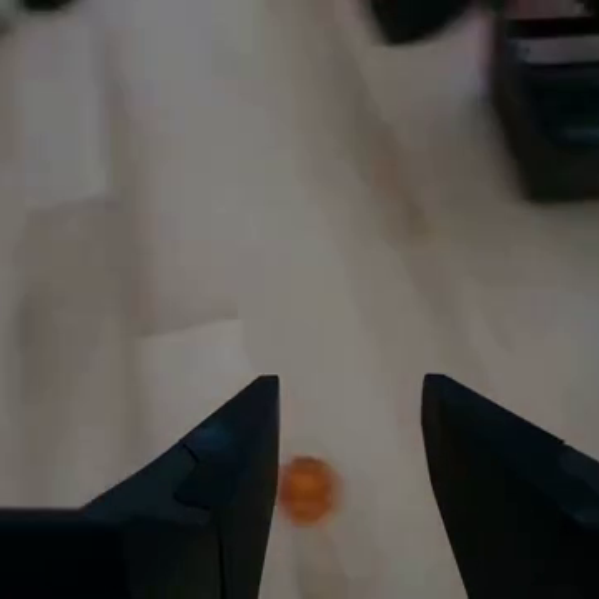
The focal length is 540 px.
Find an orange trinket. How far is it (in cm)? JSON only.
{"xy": [306, 488], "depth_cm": 19.6}
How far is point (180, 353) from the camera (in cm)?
22.1
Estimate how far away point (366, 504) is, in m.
0.194
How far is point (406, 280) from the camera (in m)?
0.238
